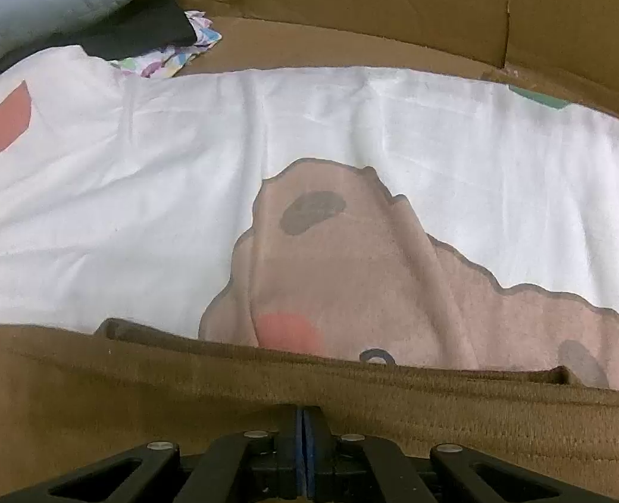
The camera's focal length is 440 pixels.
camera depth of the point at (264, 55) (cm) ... 36
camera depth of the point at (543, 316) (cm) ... 15
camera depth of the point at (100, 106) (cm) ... 30
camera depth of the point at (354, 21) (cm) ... 37
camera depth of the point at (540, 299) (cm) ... 16
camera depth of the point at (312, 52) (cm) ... 35
